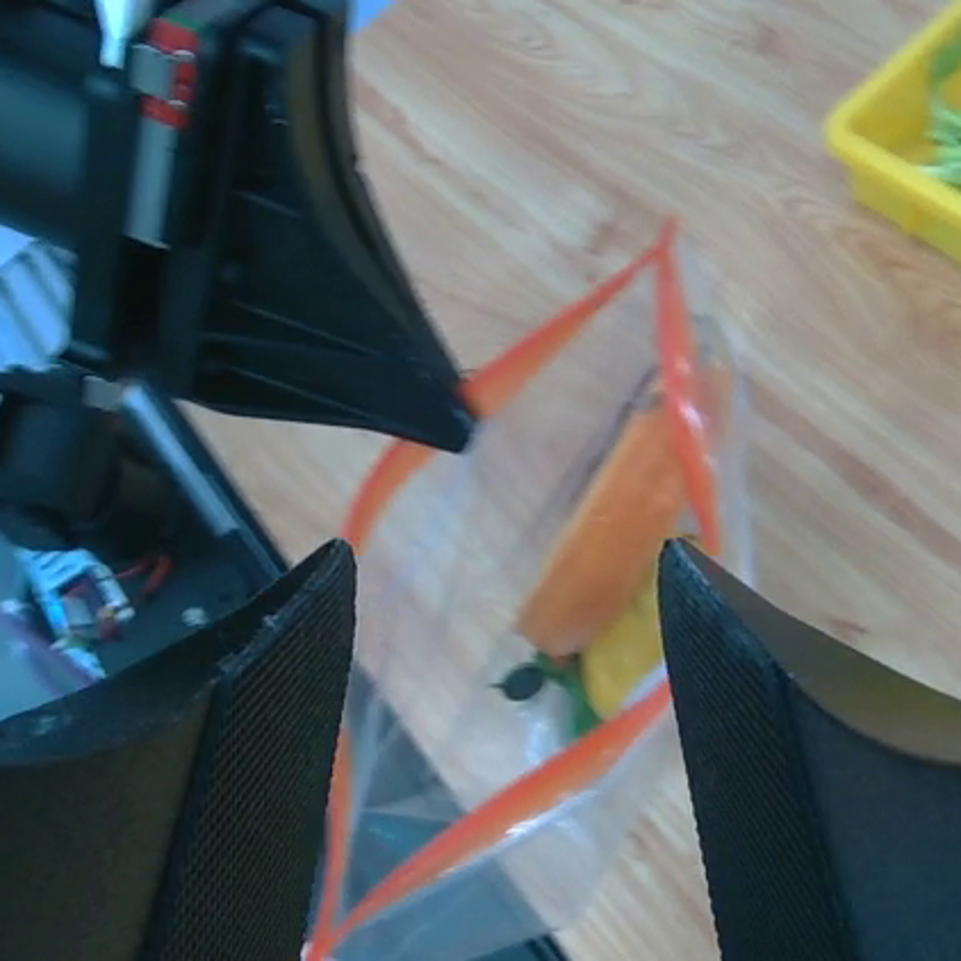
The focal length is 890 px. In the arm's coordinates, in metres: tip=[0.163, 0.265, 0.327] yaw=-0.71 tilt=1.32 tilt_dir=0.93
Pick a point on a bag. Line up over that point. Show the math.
Bag: at (511, 656)
Spot straight below the gripper: (701, 760)
Offset right in the picture: about -0.094 m
Offset up in the picture: about 0.055 m
Picture right, in the arm's axes = (cos(yaw), sin(yaw)) = (cos(-0.71), sin(-0.71)) = (0.758, -0.652)
Picture up, in the arm's axes = (-sin(yaw), cos(yaw)) = (0.652, 0.758)
Move = offset right * picture right + offset up * picture up = -0.094 * (0.758, -0.652) + 0.055 * (0.652, 0.758) = (-0.035, 0.103) m
Target = tip + move = (0.163, 0.265) + (-0.035, 0.103) = (0.128, 0.368) m
Length of the move = sqrt((-0.035)^2 + 0.103^2) = 0.109 m
Lined up before moving (within 0.02 m)? 0.109 >= 0.02, so no
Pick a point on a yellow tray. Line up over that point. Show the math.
Yellow tray: at (875, 128)
Spot straight below the gripper: (701, 760)
Offset right in the picture: about 0.132 m
Offset up in the picture: about 0.324 m
Picture right, in the arm's axes = (cos(yaw), sin(yaw)) = (cos(-0.71), sin(-0.71)) = (0.758, -0.652)
Picture up, in the arm's axes = (-sin(yaw), cos(yaw)) = (0.652, 0.758)
Move = offset right * picture right + offset up * picture up = 0.132 * (0.758, -0.652) + 0.324 * (0.652, 0.758) = (0.311, 0.160) m
Target = tip + move = (0.163, 0.265) + (0.311, 0.160) = (0.474, 0.425) m
Length of the move = sqrt(0.311^2 + 0.160^2) = 0.350 m
Lined up before moving (within 0.02 m)? 0.350 >= 0.02, so no
